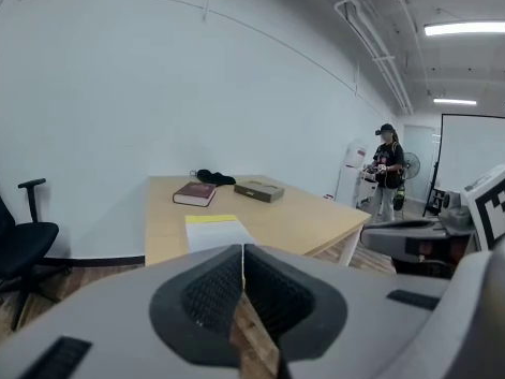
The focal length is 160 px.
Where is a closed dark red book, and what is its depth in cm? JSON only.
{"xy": [194, 194], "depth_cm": 68.4}
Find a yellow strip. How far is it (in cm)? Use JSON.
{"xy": [211, 218], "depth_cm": 55.1}
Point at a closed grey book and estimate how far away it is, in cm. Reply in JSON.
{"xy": [258, 192], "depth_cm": 83.2}
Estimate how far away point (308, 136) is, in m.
1.813
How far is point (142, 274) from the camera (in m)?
0.065
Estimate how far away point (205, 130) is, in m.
1.205
